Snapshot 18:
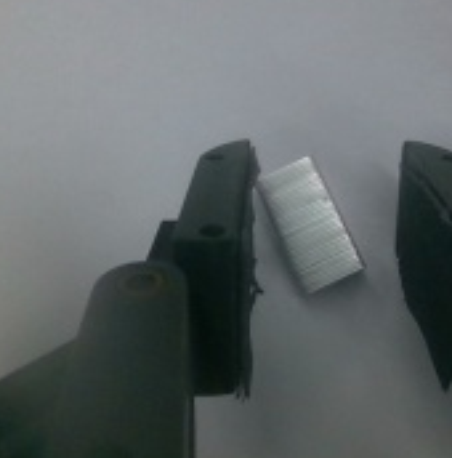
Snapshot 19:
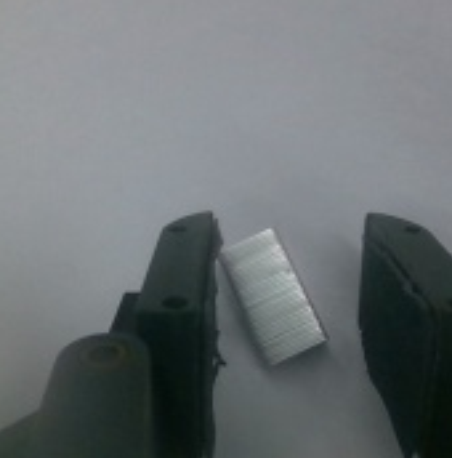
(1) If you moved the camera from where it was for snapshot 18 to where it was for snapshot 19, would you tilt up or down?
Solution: up
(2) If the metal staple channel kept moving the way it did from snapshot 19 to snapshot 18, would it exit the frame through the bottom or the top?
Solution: the top
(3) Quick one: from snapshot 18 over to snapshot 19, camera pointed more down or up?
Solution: up
